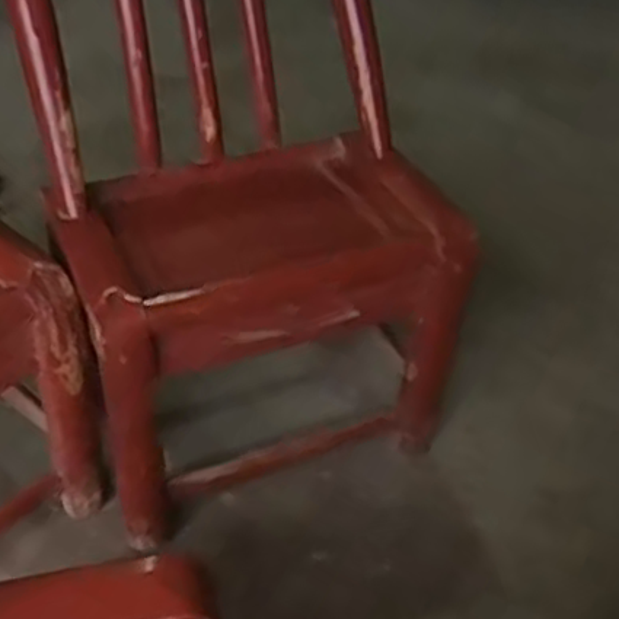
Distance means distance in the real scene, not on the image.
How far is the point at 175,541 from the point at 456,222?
0.46 metres

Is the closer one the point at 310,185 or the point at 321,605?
the point at 321,605

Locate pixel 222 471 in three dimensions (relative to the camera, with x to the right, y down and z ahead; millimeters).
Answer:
(-93, 174, 950)

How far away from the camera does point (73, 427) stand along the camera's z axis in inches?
35.79

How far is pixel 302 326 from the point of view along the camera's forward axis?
34.75 inches

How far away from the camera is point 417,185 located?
0.97 meters

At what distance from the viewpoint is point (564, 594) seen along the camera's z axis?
0.93m

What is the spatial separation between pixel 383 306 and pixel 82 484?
1.227ft

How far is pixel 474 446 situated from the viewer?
1058 millimetres

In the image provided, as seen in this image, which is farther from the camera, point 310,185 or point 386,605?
point 310,185

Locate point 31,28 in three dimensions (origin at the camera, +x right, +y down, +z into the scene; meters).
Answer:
(-0.266, -0.267, 0.886)

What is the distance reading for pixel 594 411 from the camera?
117.2 centimetres

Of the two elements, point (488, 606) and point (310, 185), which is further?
point (310, 185)

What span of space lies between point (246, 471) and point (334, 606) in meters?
0.17

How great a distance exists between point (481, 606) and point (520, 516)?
0.374 feet

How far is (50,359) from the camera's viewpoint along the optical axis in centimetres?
84.9

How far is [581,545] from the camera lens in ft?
3.13

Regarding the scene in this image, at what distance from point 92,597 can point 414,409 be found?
1.768 ft

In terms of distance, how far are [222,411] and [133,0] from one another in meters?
0.49

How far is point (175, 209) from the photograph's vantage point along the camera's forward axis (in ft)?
3.28

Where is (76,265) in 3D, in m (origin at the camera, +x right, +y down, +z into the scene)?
(-0.230, -0.041, 0.894)
